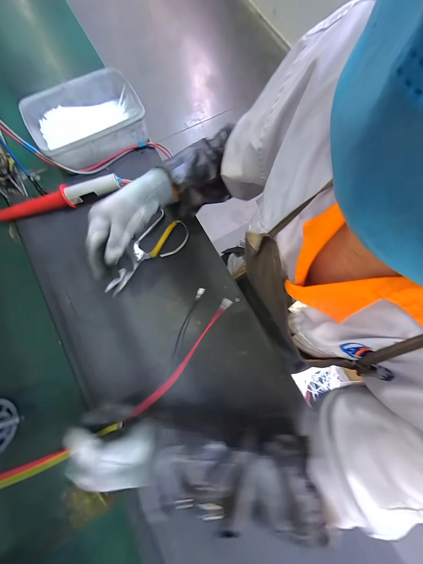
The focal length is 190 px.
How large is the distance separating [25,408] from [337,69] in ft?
2.017

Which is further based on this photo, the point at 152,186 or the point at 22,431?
the point at 22,431

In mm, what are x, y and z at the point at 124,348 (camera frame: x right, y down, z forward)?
(-161, 123, 351)

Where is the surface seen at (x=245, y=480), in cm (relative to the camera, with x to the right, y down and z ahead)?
(3.8, 22.1, 21.1)

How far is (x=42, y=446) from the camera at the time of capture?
308mm

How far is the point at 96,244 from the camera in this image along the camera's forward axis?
10.31 inches

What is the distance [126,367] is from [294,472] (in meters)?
0.280

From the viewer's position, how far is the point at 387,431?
0.163 m

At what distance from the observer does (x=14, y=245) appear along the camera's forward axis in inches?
17.59

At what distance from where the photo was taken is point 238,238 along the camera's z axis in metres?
1.266

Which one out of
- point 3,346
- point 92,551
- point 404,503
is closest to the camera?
point 404,503

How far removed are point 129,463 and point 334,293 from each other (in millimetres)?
280

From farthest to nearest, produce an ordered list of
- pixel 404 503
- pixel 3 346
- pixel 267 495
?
pixel 3 346 → pixel 267 495 → pixel 404 503

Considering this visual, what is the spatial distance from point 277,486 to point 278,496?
10 millimetres

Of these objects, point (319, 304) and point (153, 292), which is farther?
point (153, 292)

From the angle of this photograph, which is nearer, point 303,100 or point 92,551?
point 303,100

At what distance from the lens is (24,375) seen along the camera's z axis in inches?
14.41

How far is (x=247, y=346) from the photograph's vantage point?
357mm

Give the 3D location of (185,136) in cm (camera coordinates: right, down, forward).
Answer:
(-18.8, -106.1, 138.4)

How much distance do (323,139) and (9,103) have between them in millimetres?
783

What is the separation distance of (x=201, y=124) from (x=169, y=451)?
179.5 centimetres

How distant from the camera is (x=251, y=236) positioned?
0.280 metres

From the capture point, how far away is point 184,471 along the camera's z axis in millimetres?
205
